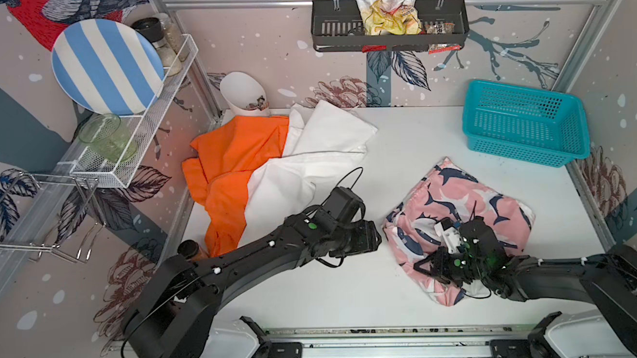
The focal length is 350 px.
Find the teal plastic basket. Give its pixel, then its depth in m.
(540, 125), 1.179 m
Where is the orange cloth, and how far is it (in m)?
(224, 160), 1.075 m
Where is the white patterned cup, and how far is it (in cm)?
(244, 96), 112.3 cm
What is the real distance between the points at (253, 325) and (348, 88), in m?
0.788
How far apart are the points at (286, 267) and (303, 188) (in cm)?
46.2
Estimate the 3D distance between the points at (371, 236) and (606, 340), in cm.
43.1
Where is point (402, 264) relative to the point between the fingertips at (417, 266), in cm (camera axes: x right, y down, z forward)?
-3.7, -0.6, 0.3
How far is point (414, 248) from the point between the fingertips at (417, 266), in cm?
6.3
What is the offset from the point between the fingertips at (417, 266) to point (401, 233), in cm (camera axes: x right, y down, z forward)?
-4.2, -9.0, -2.8
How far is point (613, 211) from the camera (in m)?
0.981
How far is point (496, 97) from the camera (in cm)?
119.6
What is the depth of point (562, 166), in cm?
106.9
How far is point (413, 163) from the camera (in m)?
1.080
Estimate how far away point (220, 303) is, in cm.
43.4
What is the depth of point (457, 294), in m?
0.809
